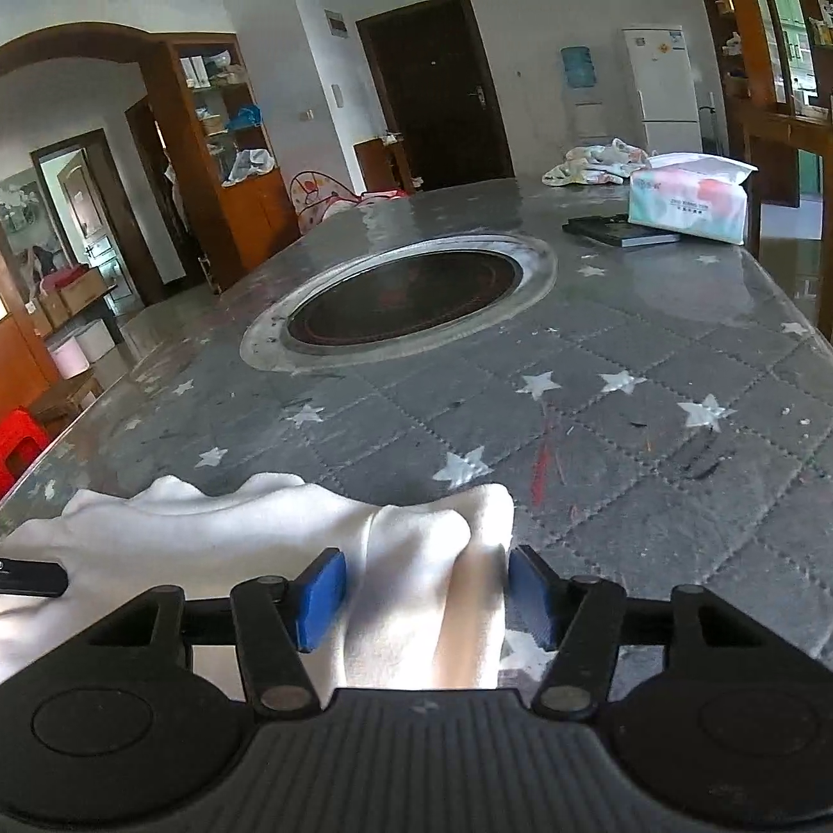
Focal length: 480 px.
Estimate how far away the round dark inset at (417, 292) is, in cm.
46.8
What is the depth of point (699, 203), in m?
0.36
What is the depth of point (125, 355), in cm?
312.8
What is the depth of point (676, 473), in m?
0.19
